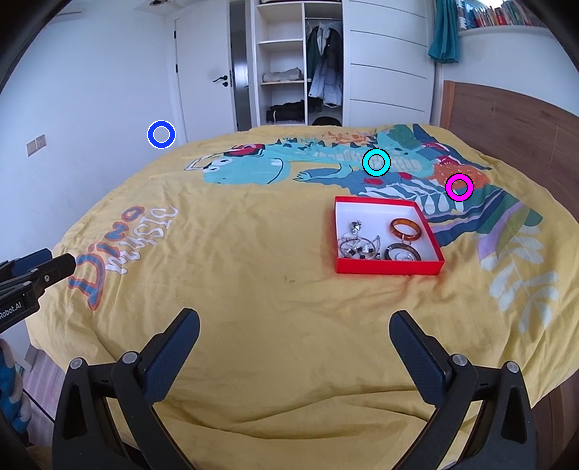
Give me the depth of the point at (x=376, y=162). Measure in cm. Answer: ~76.6 centimetres
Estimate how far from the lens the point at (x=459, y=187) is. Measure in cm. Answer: ~56.0 centimetres
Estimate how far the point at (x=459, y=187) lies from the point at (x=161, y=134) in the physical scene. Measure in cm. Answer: ~258.6 centimetres
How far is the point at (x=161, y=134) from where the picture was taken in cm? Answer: ~187.9 centimetres
